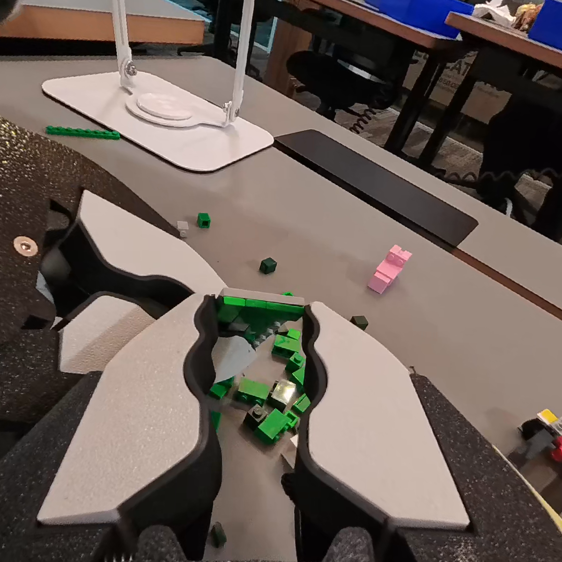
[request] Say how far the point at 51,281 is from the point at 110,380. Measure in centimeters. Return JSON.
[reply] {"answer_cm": 6.7}
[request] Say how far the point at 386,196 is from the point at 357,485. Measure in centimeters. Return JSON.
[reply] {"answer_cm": 43.5}
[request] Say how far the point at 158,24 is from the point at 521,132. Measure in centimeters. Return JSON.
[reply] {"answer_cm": 160.7}
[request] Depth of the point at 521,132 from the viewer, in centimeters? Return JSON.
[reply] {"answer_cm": 170.9}
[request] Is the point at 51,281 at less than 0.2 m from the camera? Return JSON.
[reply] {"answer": true}
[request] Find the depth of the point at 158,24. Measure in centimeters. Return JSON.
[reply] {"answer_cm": 60.7}
